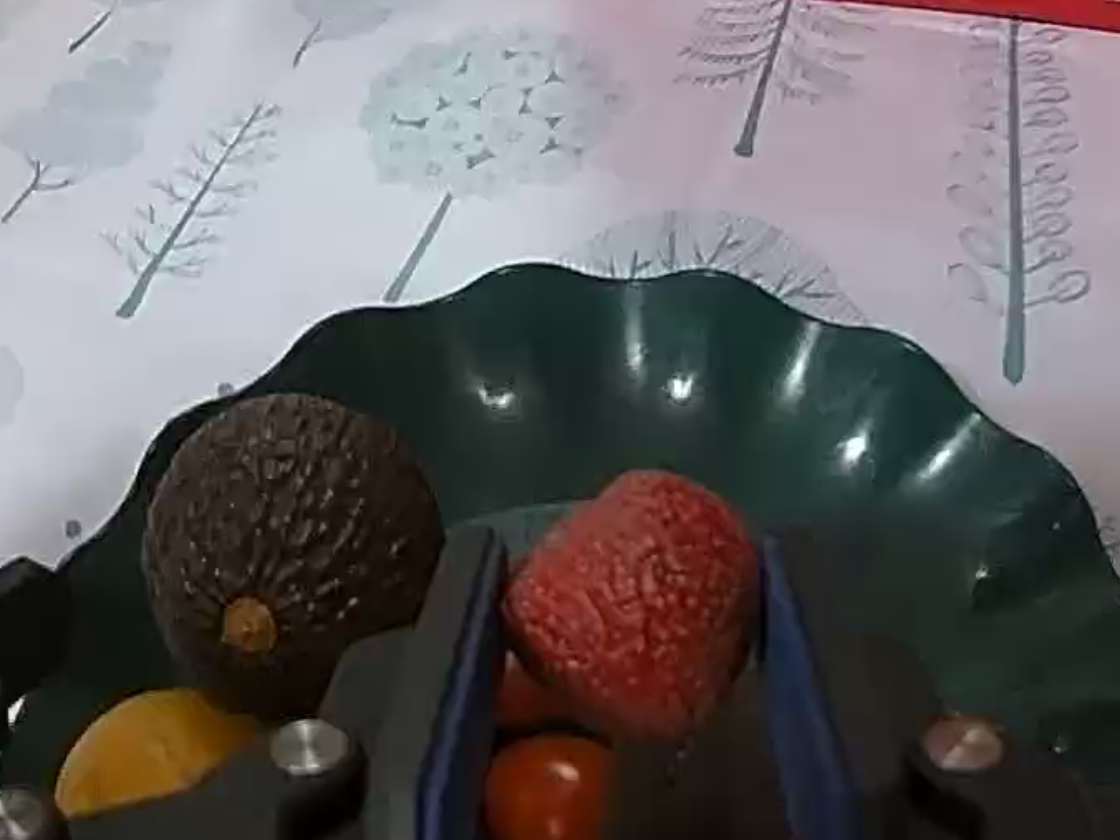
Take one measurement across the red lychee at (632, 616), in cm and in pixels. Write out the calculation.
True size ≈ 3.0 cm
Opposite edges: (550, 699), (736, 513)
Size in the image = sqrt((736 - 550)^2 + (699 - 513)^2) = 263 px
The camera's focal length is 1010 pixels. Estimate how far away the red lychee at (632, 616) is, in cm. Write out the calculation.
Distance from the camera = focal length * true size / size in the image = 1010 * 3.0 / 263 = 11.5 cm
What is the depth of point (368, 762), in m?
0.077
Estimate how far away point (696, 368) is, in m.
0.233
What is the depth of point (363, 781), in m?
0.075
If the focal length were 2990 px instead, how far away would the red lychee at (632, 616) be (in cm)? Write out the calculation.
Distance from the camera = focal length * true size / size in the image = 2990 * 3.0 / 263 = 34.1 cm
